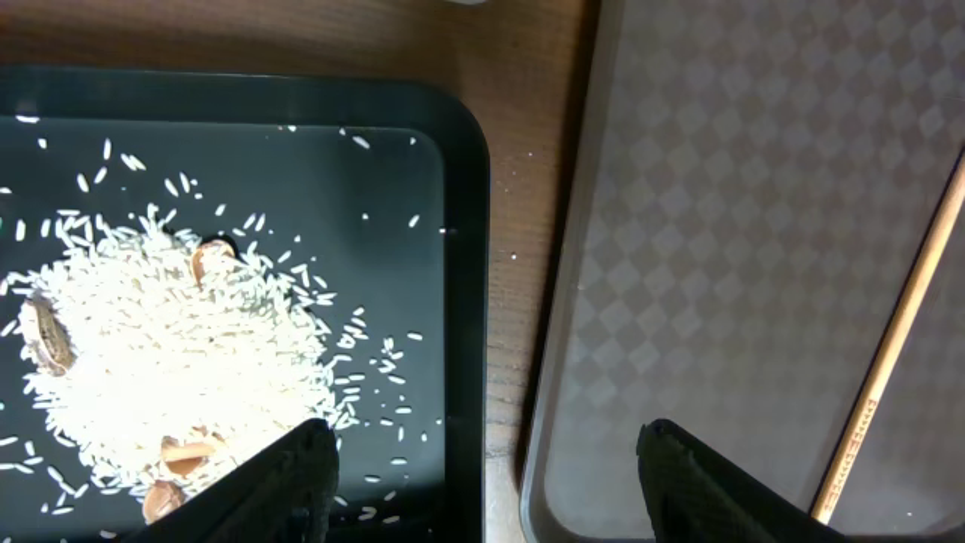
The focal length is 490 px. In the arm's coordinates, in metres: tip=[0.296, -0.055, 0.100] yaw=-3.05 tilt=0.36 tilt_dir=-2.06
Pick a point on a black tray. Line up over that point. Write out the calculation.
Black tray: at (453, 302)
Where the gripper would land: (430, 315)
Offset right in the picture: about 0.009 m
Offset up in the picture: about 0.006 m
Picture right, in the arm's axes = (cos(yaw), sin(yaw)) = (cos(-3.05), sin(-3.05)) = (-0.996, -0.091)
Picture up, in the arm's axes = (-sin(yaw), cos(yaw)) = (0.091, -0.996)
Move = offset right * picture right + offset up * picture up = 0.009 * (-0.996, -0.091) + 0.006 * (0.091, -0.996) = (-0.008, -0.007) m
Goal = tip + move = (0.296, -0.055) + (-0.008, -0.007) = (0.288, -0.062) m
Distance to move = sqrt((-0.008)^2 + (-0.007)^2) = 0.011 m
Lined up already (within 0.02 m)? 0.011 < 0.02, so yes
